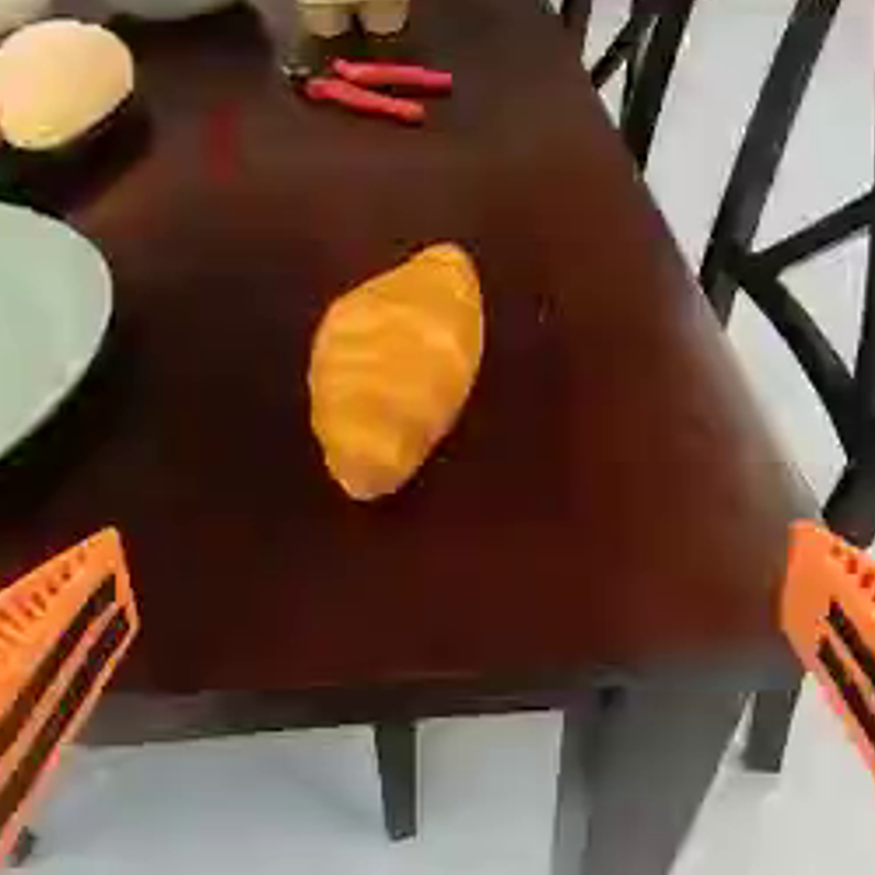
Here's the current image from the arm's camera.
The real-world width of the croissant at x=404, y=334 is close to 63mm.
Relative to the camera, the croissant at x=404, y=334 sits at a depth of 316mm.
